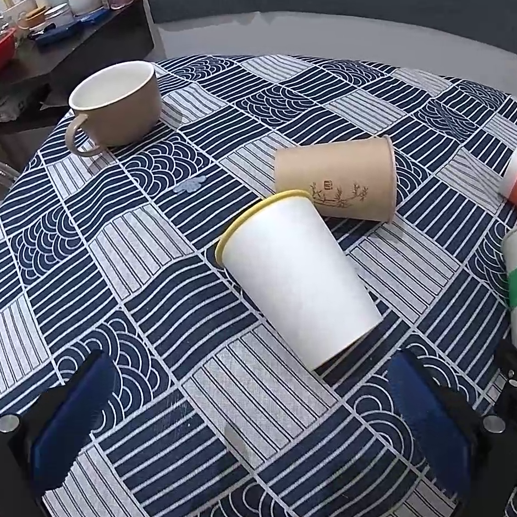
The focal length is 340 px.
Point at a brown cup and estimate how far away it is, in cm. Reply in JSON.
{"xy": [335, 179], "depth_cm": 22.3}
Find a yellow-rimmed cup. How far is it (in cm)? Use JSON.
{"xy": [300, 279], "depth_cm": 17.8}
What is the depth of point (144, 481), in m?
0.170
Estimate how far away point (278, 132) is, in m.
0.332
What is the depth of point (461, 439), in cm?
6.1
